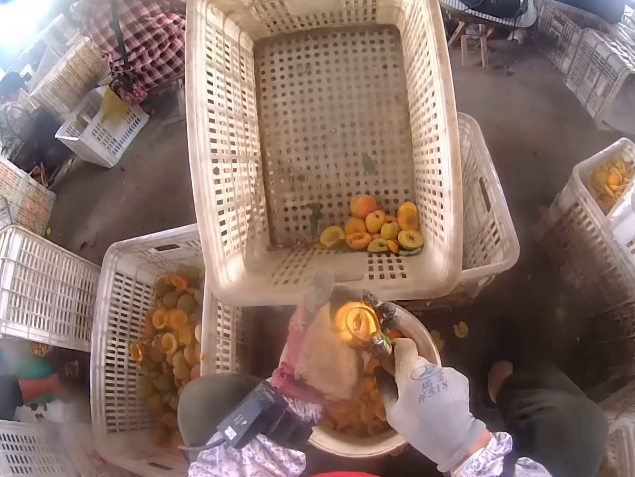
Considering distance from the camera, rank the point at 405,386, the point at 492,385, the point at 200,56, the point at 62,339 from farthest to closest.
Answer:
the point at 62,339 > the point at 492,385 > the point at 200,56 > the point at 405,386

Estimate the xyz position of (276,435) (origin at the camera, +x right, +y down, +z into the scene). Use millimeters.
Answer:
(-44, 189, 253)

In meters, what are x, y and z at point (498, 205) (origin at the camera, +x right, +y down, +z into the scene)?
(0.313, -0.066, 0.466)

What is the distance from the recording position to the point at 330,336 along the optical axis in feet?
0.910

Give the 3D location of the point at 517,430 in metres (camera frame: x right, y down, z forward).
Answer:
(0.232, 0.216, 0.246)

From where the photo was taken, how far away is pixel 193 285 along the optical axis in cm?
73.3

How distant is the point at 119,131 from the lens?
116.4 centimetres

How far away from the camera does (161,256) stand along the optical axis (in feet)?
2.189

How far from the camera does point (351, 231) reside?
24.10 inches

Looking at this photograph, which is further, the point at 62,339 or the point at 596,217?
the point at 62,339

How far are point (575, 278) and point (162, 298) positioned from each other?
1.063 m

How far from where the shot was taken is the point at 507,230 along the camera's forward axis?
1.445ft

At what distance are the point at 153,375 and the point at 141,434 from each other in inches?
6.38

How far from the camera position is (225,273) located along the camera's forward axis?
0.459 meters

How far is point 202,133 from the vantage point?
40.5cm

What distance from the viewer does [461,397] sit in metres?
0.236

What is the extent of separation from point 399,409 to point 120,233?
1159 millimetres

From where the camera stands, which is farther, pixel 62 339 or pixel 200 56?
pixel 62 339

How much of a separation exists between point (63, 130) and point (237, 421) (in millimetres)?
1762

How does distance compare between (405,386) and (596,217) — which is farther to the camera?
(596,217)

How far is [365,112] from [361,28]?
19.9 centimetres

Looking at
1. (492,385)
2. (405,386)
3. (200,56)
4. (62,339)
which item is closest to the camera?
(405,386)

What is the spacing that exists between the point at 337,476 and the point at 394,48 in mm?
784
